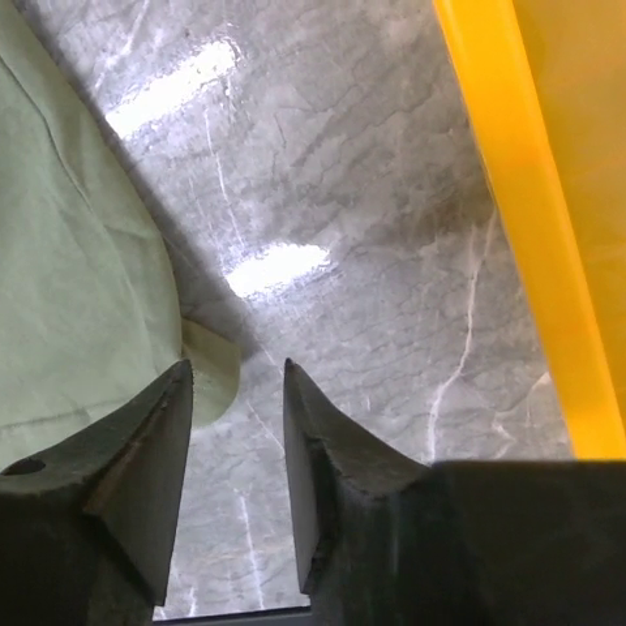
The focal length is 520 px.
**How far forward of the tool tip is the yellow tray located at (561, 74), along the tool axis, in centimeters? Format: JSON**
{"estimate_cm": 6}

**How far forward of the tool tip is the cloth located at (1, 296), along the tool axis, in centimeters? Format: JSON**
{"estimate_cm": 7}

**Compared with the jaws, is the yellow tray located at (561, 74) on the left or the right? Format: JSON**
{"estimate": "right"}

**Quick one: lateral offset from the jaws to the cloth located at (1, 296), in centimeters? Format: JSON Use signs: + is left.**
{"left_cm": 11}

